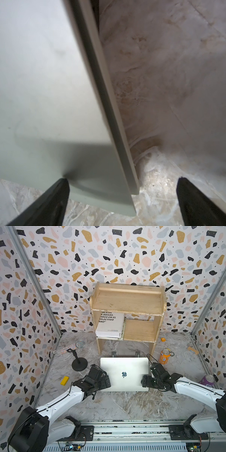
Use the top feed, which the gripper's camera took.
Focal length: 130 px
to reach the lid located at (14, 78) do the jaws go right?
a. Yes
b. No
b
